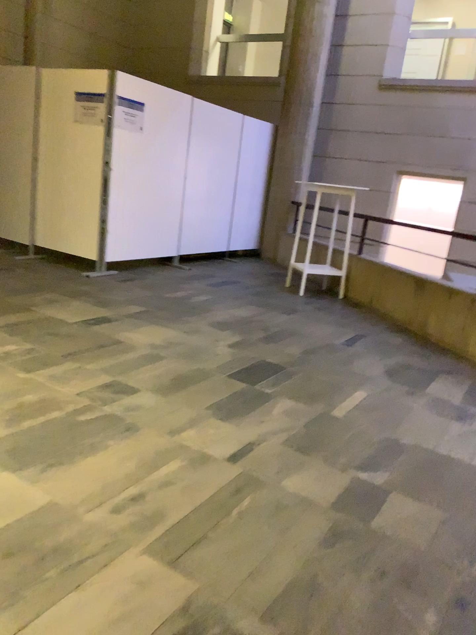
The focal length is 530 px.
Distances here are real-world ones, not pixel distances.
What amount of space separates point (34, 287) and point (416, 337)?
329 centimetres

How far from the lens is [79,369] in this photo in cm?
286

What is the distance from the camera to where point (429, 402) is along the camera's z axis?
309 cm

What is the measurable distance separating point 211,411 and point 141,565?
109 cm

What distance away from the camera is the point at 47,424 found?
2250mm

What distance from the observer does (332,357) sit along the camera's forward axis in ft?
12.0

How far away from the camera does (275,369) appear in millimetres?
3281

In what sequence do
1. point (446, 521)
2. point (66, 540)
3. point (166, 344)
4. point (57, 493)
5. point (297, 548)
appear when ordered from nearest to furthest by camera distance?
point (66, 540)
point (297, 548)
point (57, 493)
point (446, 521)
point (166, 344)

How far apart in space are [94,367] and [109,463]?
1.00 meters

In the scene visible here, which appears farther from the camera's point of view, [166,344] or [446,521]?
[166,344]

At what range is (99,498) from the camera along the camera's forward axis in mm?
1788

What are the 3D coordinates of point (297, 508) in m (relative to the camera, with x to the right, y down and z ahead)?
(0.22, 0.71, 1.89)

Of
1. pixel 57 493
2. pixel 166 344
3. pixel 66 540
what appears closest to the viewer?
pixel 66 540

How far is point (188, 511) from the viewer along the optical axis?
1.79m

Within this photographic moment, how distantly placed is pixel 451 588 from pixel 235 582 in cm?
65

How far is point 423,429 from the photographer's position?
106 inches

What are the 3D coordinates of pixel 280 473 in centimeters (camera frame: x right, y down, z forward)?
(17, 65, 210)

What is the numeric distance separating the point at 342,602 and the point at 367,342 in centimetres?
280

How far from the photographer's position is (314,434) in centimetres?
248

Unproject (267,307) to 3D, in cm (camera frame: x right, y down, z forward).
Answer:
(28, -3, 482)

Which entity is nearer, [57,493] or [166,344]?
[57,493]

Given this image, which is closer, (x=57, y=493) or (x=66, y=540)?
(x=66, y=540)

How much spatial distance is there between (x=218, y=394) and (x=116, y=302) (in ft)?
6.07
